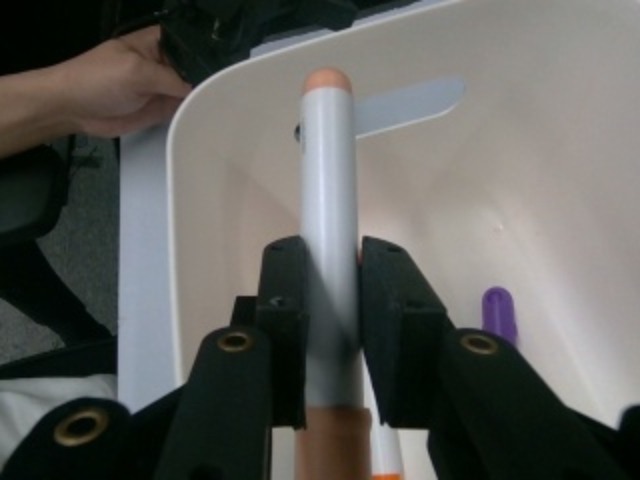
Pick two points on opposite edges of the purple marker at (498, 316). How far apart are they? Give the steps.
True span ≈ 1.6 cm
Edge pixels: (483, 316), (515, 316)
Apparent span = 515 - 483 = 32 px
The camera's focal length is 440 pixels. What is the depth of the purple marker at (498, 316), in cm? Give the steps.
Distance = focal length * true span / apparent span = 440 * 1.6 / 32 = 22.0 cm
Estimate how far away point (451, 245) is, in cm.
26.6
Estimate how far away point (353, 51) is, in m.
0.175
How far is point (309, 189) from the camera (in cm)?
11.6
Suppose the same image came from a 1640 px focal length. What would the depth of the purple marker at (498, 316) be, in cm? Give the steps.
Distance = focal length * true span / apparent span = 1640 * 1.6 / 32 = 82.0 cm
